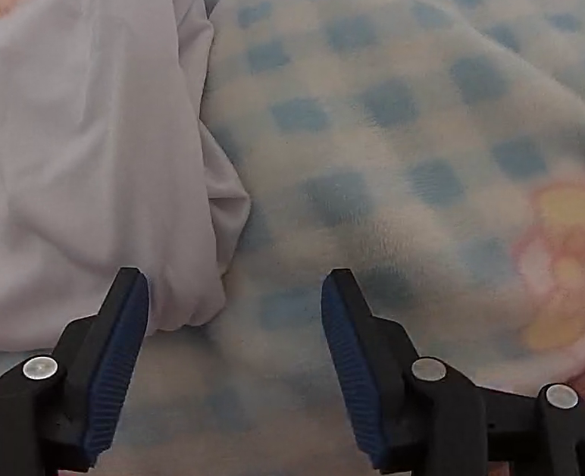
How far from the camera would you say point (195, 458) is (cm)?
12.3 centimetres.
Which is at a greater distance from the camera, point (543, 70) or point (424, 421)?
Point (543, 70).
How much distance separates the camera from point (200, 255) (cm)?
12.9 centimetres.
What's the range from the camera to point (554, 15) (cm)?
13.9 centimetres.
